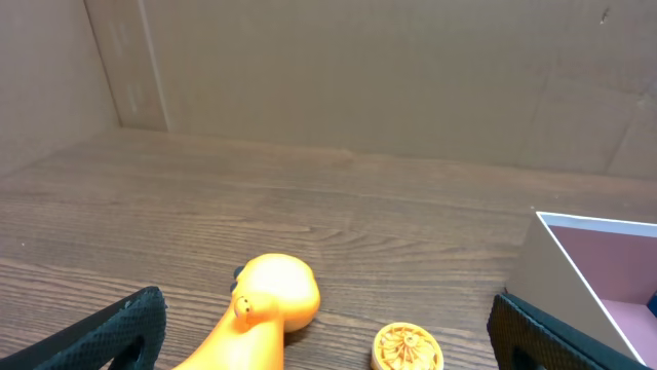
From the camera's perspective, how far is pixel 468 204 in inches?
18.70

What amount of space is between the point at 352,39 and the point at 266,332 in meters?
0.46

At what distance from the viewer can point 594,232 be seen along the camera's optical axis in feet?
0.95

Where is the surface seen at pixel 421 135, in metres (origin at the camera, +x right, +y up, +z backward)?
(0.161, 0.090, -0.586)

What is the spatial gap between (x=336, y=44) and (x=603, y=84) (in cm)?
41.3

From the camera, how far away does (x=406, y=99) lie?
55.8 centimetres

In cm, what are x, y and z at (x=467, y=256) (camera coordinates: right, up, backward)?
(15.6, -7.9, -37.5)

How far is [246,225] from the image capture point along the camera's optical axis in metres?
0.41

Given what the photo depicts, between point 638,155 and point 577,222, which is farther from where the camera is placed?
point 638,155

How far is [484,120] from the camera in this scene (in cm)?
55.5

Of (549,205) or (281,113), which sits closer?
(549,205)

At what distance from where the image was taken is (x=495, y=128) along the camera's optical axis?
1.835 ft

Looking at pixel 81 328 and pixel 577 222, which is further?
pixel 577 222

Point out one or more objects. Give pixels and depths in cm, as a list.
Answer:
- yellow disc (408, 345): 24.9 cm
- cardboard wall (359, 72): 54.9 cm

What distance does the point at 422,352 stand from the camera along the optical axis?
0.24m

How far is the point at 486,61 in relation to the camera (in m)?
0.51

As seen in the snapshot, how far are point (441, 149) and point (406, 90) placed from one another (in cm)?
12.5

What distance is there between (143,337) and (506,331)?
0.308 ft
